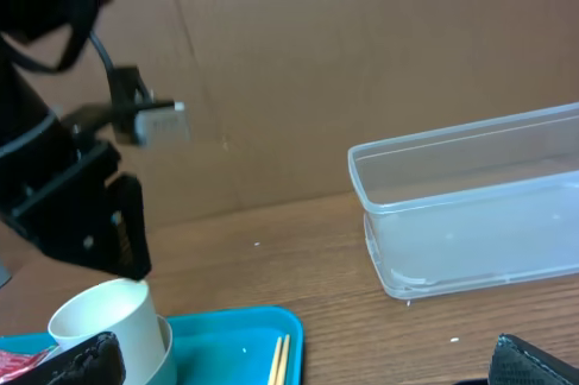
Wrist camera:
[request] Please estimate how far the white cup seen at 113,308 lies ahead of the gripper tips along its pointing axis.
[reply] approximately 18.2 centimetres
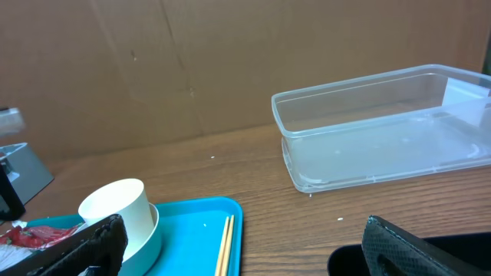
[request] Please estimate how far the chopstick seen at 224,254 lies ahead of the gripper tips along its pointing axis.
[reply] approximately 14.1 centimetres
